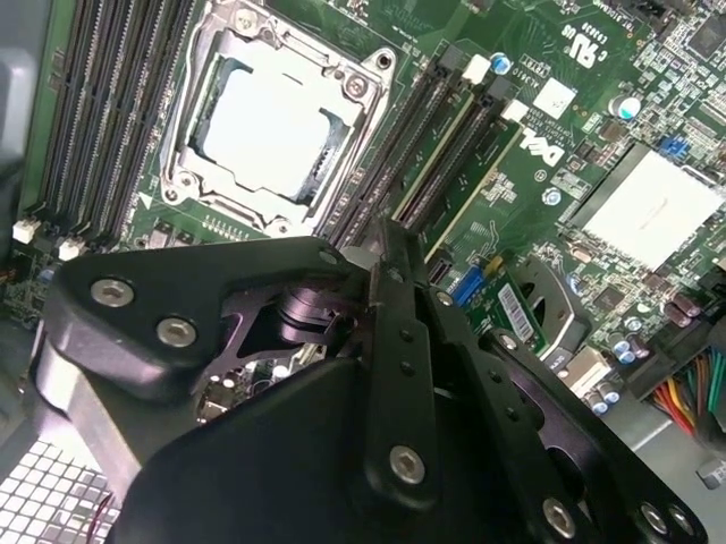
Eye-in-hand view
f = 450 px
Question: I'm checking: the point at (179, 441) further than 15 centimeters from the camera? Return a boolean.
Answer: False

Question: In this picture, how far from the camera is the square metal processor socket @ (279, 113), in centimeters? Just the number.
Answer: 17.7

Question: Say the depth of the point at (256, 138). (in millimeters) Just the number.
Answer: 182

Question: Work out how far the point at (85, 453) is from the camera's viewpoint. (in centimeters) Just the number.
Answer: 7.7

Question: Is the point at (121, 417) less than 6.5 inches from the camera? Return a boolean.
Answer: True

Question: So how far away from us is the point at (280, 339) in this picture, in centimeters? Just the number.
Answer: 11.0

